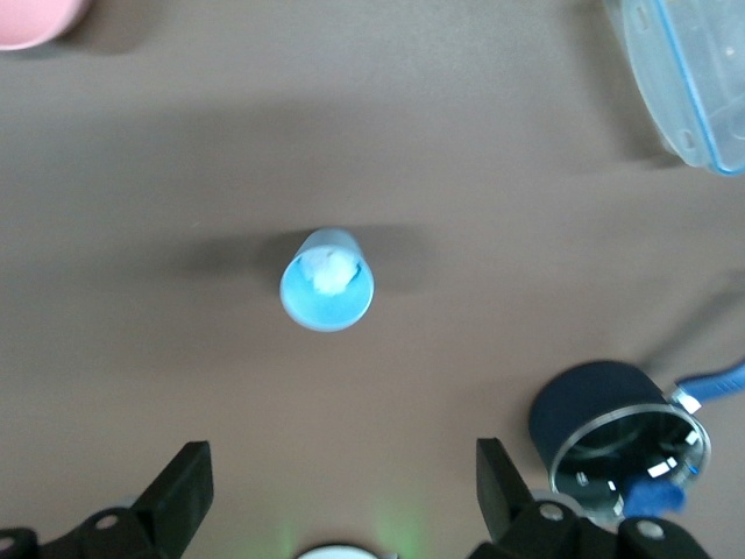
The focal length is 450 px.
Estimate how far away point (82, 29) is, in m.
0.359
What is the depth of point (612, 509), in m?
0.522
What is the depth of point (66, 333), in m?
0.477
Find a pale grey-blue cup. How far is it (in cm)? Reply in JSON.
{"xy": [328, 280], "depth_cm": 44.0}
